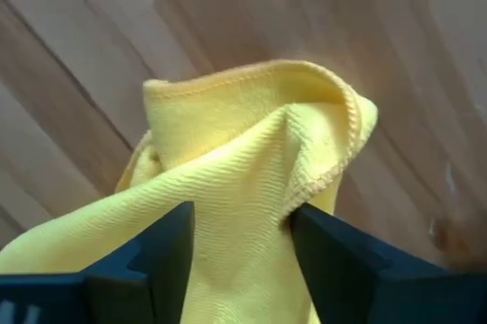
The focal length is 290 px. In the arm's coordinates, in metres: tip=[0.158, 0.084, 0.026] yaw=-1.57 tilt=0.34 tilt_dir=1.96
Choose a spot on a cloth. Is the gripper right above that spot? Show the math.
Cloth: pixel (239, 154)
Where the gripper would land: (250, 198)
Offset right in the picture ≈ -0.006 m
Offset up in the picture ≈ 0.017 m
Picture right, in the arm's axes = (cos(yaw), sin(yaw)) = (cos(-1.57), sin(-1.57)) = (0.001, -1.000)
Picture up, in the arm's axes = (-sin(yaw), cos(yaw)) = (1.000, 0.001)
Move = offset right × picture right + offset up × picture up = -0.006 × (0.001, -1.000) + 0.017 × (1.000, 0.001) = (0.017, 0.006) m
Target = tip + move = (0.158, 0.084) + (0.017, 0.006) = (0.175, 0.090) m
Distance to move = √(0.017² + 0.006²) = 0.018 m
Lined up (within 0.02 m)? 0.018 < 0.02, so yes
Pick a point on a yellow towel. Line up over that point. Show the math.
Yellow towel: pixel (239, 229)
Where the gripper would land: (250, 198)
Offset right in the picture ≈ -0.003 m
Offset up in the picture ≈ -0.014 m
Picture right, in the arm's axes = (cos(yaw), sin(yaw)) = (cos(-1.57), sin(-1.57)) = (0.001, -1.000)
Picture up, in the arm's axes = (-sin(yaw), cos(yaw)) = (1.000, 0.001)
Move = offset right × picture right + offset up × picture up = -0.003 × (0.001, -1.000) + (-0.014) × (1.000, 0.001) = (-0.014, 0.003) m
Target = tip + move = (0.158, 0.084) + (-0.014, 0.003) = (0.144, 0.087) m
Distance to move = √((-0.014)² + 0.003²) = 0.014 m
Lined up before the move (within 0.02 m)? 0.014 < 0.02, so yes
